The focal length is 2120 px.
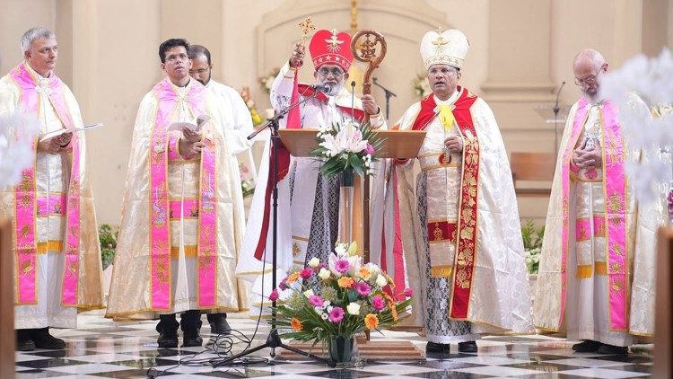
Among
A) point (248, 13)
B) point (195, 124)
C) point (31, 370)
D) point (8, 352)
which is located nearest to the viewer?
point (8, 352)

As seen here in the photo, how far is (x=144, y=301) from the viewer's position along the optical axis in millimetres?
14767

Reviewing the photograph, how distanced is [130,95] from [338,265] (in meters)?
11.6

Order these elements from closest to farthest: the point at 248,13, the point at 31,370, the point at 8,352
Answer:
1. the point at 8,352
2. the point at 31,370
3. the point at 248,13

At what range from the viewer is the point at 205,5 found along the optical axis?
24932 mm

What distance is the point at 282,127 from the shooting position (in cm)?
1376

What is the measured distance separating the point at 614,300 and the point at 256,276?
94.5 inches

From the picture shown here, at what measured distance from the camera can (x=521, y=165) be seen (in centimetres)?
2334

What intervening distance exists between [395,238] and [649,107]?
205 centimetres

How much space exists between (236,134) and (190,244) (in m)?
1.05

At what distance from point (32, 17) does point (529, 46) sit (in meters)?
6.51

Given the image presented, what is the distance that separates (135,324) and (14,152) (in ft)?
34.0

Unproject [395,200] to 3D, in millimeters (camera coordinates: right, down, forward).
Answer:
(393, 75, 14168)

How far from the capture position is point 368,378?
38.0 feet

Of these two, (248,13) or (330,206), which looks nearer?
(330,206)

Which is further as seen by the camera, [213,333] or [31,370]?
[213,333]

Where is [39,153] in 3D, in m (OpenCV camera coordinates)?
(-2.07, -0.25, 14.75)

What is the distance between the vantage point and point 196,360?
13.0 meters

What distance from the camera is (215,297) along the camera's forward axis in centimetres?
1492

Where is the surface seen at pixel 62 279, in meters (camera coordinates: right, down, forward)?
(-1.92, 0.63, 14.85)

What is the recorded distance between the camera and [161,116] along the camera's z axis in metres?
15.1

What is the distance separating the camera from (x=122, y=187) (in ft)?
77.5

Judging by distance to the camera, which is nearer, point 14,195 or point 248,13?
point 14,195
